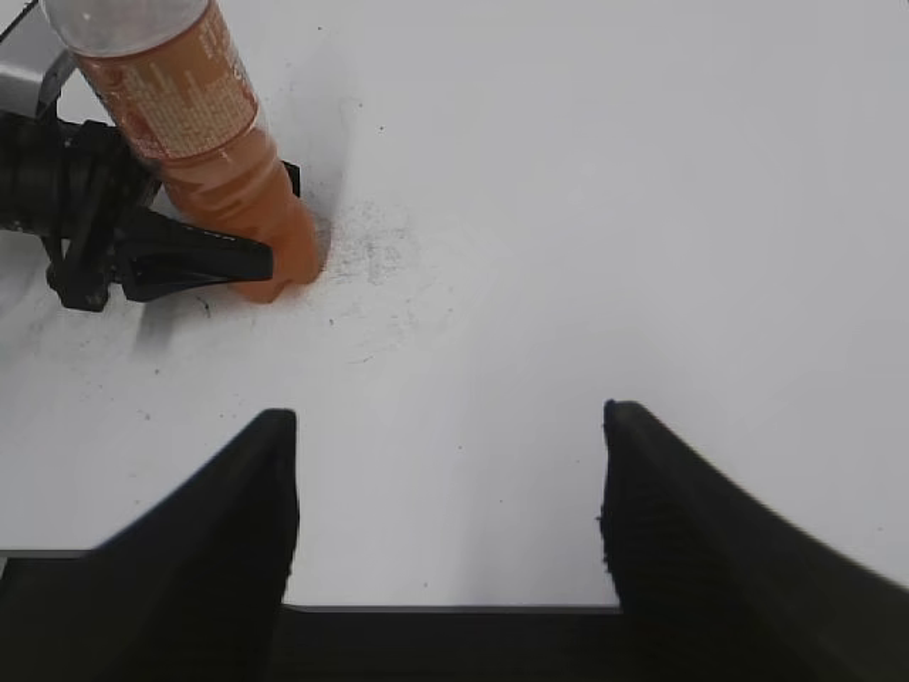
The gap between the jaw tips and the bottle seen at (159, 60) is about 21 centimetres.
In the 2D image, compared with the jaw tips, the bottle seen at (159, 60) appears higher.
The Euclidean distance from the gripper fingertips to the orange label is 21 centimetres.
